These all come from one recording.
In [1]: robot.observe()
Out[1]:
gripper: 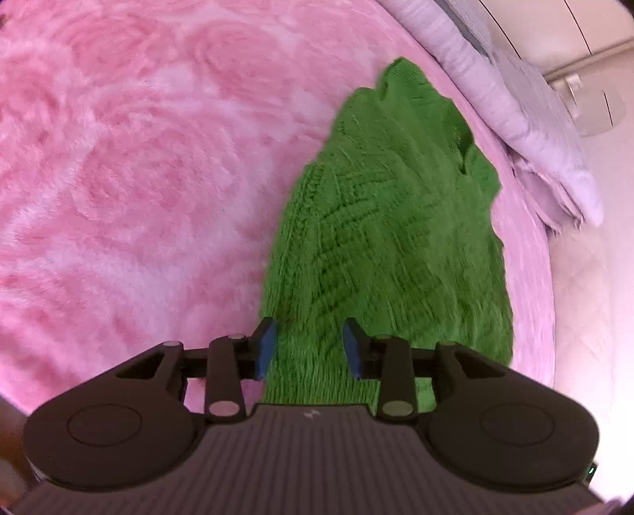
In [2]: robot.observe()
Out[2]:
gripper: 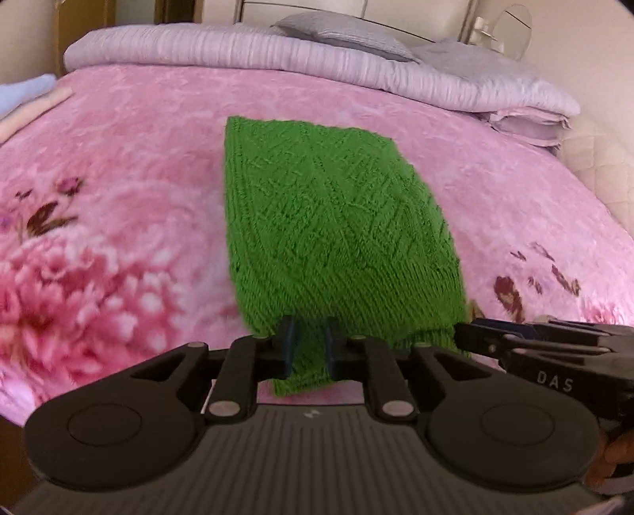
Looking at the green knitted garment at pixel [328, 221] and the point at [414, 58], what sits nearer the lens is the green knitted garment at pixel [328, 221].
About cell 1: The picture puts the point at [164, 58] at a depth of 17.3cm.
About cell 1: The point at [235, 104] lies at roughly 21.6cm from the camera.
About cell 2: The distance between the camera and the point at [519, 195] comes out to 47.8cm.
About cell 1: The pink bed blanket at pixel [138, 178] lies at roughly 15.0cm from the camera.
